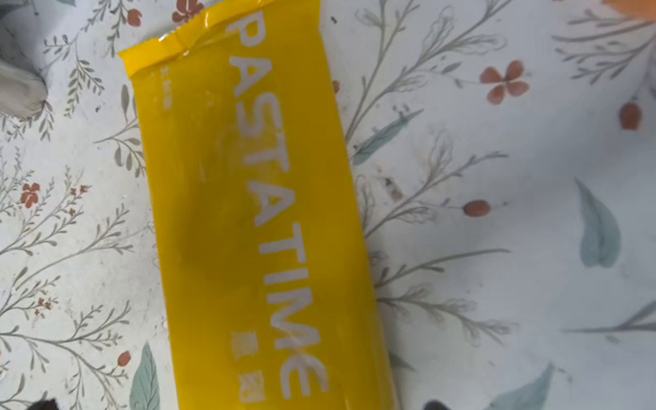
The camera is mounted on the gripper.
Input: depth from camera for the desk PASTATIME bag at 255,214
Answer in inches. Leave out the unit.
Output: 4.8
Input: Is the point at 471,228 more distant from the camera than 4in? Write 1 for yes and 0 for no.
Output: 1
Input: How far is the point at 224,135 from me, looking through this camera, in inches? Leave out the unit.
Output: 5.0
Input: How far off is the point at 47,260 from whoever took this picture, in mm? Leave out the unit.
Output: 166
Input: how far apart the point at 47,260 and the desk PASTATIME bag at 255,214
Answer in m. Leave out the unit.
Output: 0.135
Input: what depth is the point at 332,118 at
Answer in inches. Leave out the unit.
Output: 5.0
